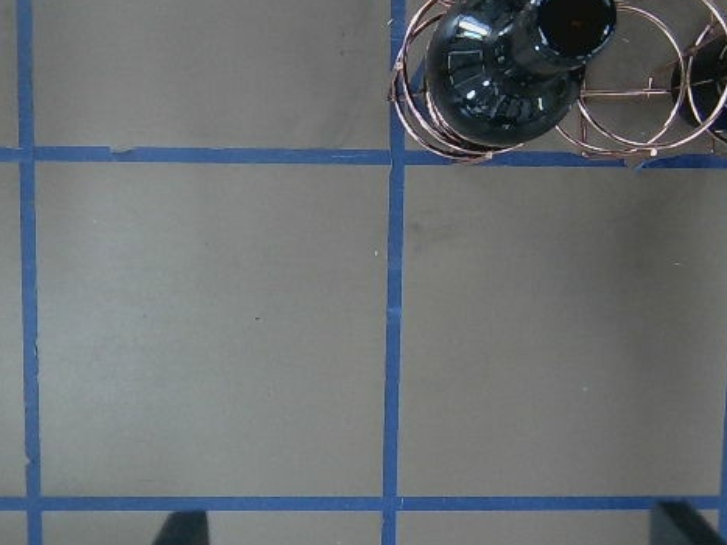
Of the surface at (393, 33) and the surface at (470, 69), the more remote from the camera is the surface at (393, 33).
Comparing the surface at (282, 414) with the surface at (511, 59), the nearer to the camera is the surface at (511, 59).
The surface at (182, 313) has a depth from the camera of 488 millimetres.
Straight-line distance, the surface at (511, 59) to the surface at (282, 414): 306 millimetres.
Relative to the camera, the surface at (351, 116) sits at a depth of 474 millimetres.
